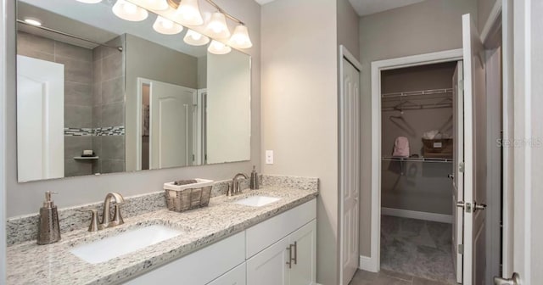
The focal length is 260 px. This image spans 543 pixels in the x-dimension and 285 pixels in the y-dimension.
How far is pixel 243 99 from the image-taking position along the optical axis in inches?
89.2

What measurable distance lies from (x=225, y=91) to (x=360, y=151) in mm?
1481

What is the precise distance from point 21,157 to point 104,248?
1.62 ft

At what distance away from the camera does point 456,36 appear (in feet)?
7.54

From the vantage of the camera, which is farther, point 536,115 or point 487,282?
point 487,282

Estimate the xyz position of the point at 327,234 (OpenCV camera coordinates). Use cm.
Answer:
(46, 74, 212)

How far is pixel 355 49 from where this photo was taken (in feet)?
8.49

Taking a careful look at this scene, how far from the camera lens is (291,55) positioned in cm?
227

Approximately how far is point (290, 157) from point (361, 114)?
37.1 inches

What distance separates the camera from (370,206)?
2623 mm

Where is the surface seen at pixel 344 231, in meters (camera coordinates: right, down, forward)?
(0.61, 0.75, 2.21)

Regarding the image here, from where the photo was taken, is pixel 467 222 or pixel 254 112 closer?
pixel 467 222

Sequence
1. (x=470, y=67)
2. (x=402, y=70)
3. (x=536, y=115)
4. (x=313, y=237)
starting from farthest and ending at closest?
(x=402, y=70) → (x=313, y=237) → (x=470, y=67) → (x=536, y=115)

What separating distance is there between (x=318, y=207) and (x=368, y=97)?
125 centimetres

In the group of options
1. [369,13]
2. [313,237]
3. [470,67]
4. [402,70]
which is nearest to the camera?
[470,67]

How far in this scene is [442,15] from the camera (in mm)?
2350

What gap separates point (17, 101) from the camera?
1.05 meters

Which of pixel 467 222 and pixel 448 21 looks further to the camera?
pixel 448 21

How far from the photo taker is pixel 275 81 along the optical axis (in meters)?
2.35

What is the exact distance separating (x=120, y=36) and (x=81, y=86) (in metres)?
0.35

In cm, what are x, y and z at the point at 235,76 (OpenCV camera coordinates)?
(-30, -55, 220)

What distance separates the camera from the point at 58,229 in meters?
1.06

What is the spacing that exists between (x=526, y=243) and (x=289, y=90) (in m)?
1.85
